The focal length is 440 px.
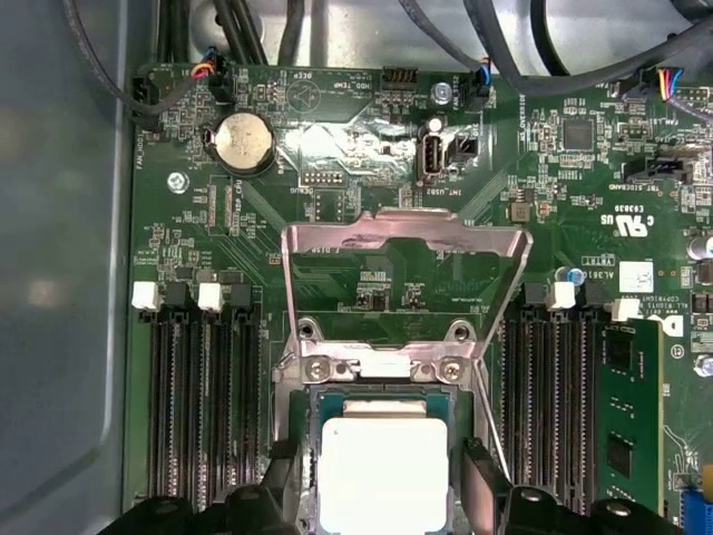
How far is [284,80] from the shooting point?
0.160 meters

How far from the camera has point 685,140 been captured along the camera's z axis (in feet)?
0.544

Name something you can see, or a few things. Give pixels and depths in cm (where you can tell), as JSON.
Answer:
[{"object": "raised socket load plate", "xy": [401, 239]}, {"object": "cpu", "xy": [384, 474], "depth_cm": 14.3}]

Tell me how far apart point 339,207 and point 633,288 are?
113 millimetres

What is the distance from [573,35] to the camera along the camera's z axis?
179 mm

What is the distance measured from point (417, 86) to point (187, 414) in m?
0.143

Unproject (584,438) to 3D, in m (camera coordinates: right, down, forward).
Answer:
(0.082, 0.059, 0.156)

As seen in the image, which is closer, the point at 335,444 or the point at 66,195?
the point at 66,195

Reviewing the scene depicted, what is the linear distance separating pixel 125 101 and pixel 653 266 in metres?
0.192

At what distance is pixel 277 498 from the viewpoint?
107mm

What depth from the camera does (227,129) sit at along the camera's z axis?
153 millimetres

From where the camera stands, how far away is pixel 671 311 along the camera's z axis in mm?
163

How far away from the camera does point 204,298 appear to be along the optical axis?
138mm

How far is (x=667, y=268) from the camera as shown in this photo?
0.164 meters

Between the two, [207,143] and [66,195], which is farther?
[207,143]

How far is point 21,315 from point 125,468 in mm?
73

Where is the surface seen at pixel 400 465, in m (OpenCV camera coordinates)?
(0.015, 0.063, 0.144)

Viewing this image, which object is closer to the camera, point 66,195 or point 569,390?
point 66,195
